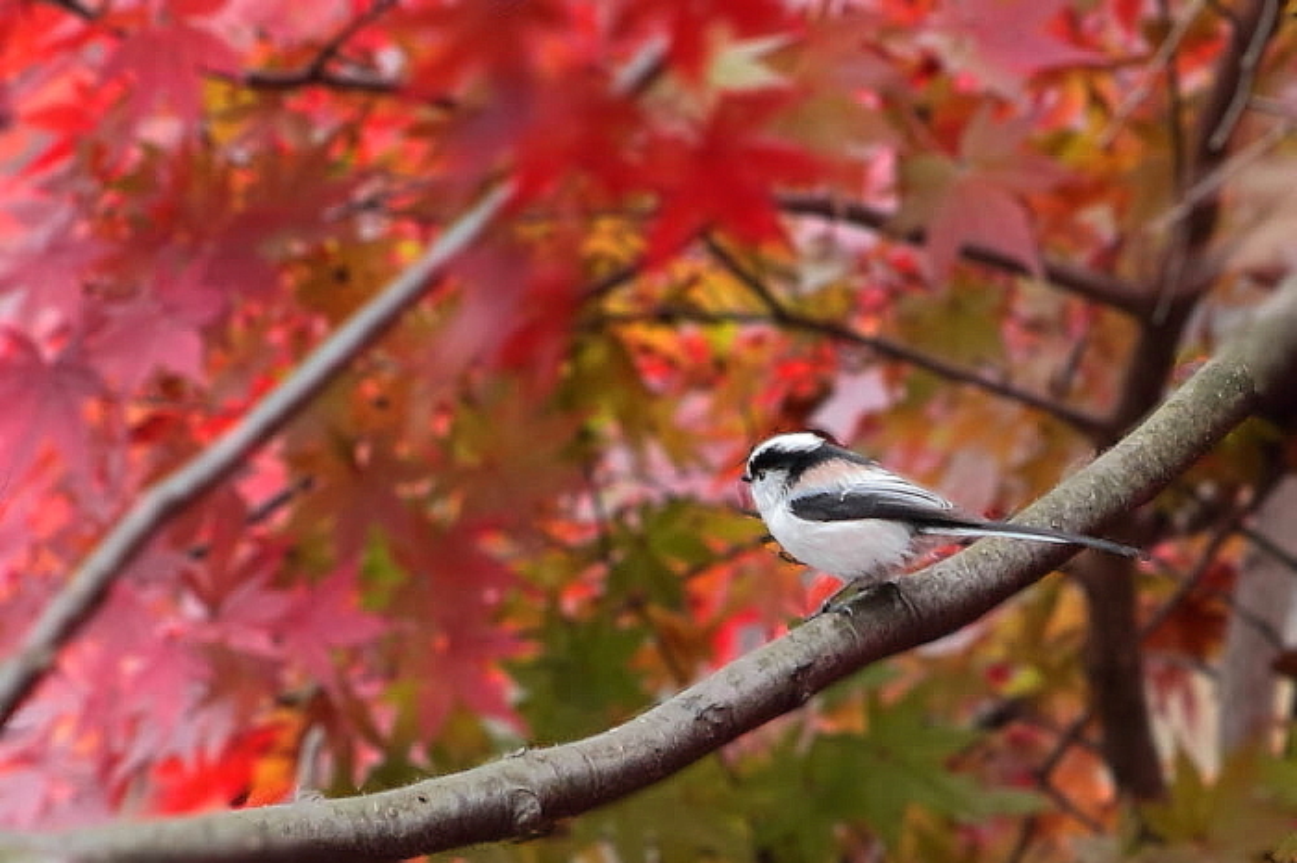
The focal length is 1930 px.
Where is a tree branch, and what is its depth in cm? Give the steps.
Location: (981, 254)
Edges: (780, 195), (1151, 302)
Apparent size = √((1151 − 780)² + (302 − 195)²) = 386 px
Real size ≈ 19.9 cm
Depth = focal length × real size ÷ apparent size = 1930 × 19.9 ÷ 386 = 99.5 cm
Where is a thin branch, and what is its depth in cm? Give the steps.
Location: (877, 347)
Edges: (595, 317), (1107, 425)
Apparent size = √((1107 − 595)² + (425 − 317)²) = 523 px
Real size ≈ 27.1 cm
Depth = focal length × real size ÷ apparent size = 1930 × 27.1 ÷ 523 = 100.0 cm
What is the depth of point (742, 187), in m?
0.855
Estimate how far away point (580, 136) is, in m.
0.879
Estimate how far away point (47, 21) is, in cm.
102.3
